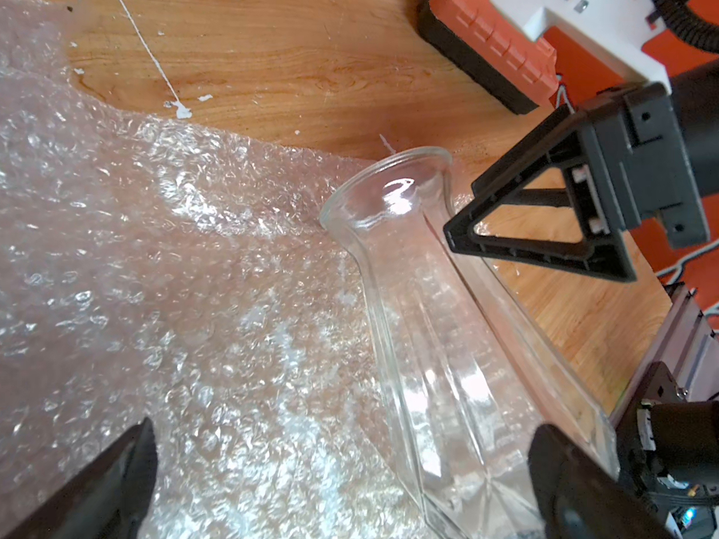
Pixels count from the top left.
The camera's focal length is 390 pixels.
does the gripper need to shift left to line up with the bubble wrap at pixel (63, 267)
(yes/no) Yes.
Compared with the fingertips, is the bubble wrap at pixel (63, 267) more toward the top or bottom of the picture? Top.
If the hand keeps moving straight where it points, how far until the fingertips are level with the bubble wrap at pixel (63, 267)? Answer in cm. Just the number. 9.0
